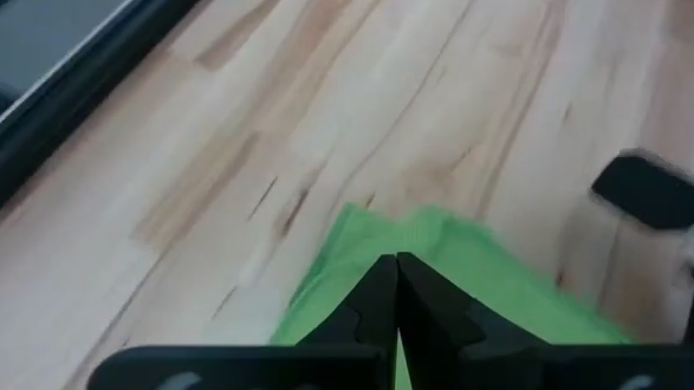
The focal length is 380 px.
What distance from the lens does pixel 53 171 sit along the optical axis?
23.4 cm

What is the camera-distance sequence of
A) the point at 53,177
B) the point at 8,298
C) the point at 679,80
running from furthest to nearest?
the point at 679,80
the point at 53,177
the point at 8,298

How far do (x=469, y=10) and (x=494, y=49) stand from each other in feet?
0.134

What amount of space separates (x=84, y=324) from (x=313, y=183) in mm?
142

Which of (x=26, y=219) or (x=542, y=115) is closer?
(x=26, y=219)

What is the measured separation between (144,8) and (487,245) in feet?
0.916

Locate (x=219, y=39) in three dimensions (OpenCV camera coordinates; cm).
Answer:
(-9.1, -11.1, 27.7)

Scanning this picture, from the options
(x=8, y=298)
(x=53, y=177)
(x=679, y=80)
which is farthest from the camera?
(x=679, y=80)

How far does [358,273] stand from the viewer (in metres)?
0.212

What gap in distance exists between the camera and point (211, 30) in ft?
0.920

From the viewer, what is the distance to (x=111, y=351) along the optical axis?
194mm

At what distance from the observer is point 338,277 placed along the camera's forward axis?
0.691 feet

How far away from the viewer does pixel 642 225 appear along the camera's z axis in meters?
0.162

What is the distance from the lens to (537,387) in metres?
0.036

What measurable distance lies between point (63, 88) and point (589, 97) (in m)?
0.349

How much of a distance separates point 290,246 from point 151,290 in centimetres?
7.7

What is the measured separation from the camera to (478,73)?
270mm

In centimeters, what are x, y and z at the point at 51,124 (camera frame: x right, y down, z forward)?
(-18.0, -4.3, 23.7)

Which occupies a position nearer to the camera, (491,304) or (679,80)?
(491,304)

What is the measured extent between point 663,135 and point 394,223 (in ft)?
0.652

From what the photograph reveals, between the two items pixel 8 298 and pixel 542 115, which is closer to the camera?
pixel 8 298

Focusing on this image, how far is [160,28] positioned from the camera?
27.4 centimetres

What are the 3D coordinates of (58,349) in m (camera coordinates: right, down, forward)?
(-0.146, 0.078, 0.194)
